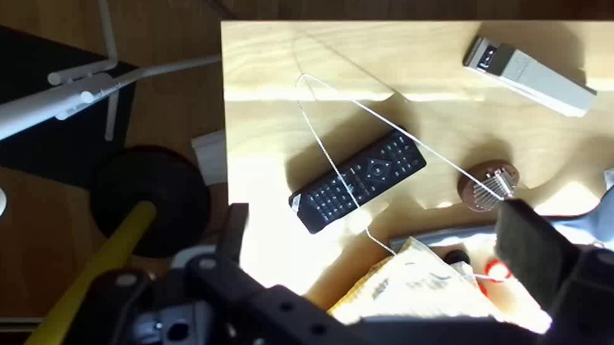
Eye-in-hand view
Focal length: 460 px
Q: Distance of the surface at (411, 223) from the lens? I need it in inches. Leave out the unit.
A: 22.7
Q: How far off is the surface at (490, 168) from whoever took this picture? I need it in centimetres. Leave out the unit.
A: 53.5
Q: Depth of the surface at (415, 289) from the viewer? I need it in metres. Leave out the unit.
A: 0.564
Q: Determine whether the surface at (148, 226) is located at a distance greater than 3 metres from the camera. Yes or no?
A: no
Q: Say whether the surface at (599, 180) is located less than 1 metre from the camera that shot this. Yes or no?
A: yes
